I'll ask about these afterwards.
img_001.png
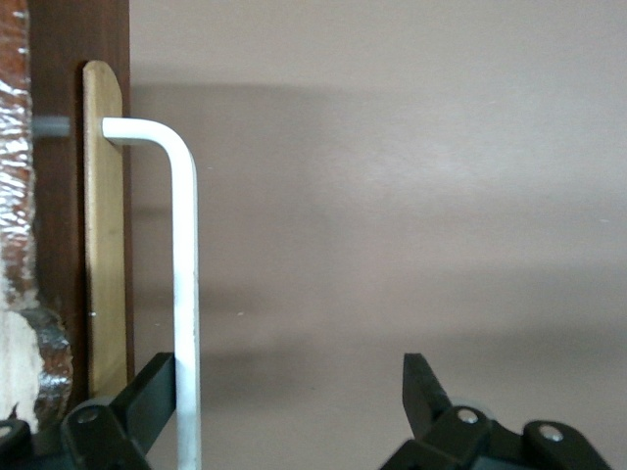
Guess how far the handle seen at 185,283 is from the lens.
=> 0.135 metres.
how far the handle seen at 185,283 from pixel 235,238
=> 0.150 metres.
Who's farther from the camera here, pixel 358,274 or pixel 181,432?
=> Pixel 358,274.
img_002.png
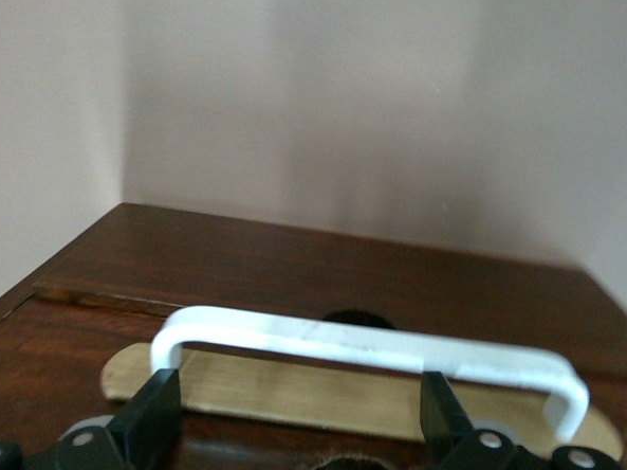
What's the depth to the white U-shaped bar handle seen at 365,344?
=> 0.145 metres.
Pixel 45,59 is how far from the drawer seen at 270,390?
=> 0.244 metres.
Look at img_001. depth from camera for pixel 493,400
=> 0.298 metres.
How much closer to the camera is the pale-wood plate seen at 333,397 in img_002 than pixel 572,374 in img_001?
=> 0.143 metres.
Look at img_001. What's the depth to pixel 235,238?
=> 0.284 metres.
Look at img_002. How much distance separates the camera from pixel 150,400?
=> 0.127 metres.
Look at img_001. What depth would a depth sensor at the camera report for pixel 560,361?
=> 0.302 metres.
